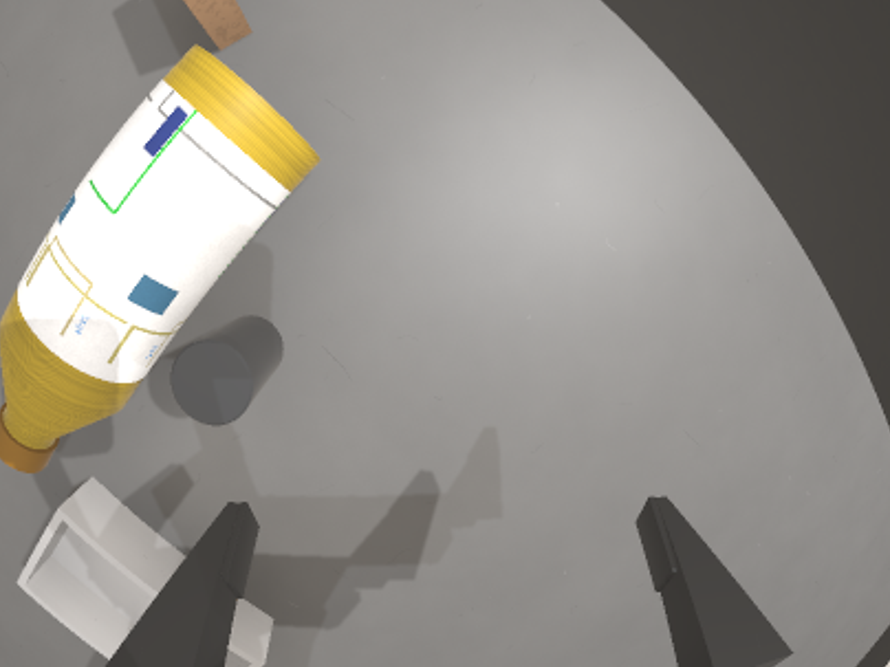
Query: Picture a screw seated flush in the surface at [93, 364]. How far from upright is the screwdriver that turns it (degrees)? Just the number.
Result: 39
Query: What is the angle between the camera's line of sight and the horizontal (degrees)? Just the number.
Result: 77
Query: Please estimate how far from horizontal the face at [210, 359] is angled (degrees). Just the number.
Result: 0
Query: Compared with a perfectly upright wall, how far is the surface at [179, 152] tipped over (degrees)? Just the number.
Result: 83
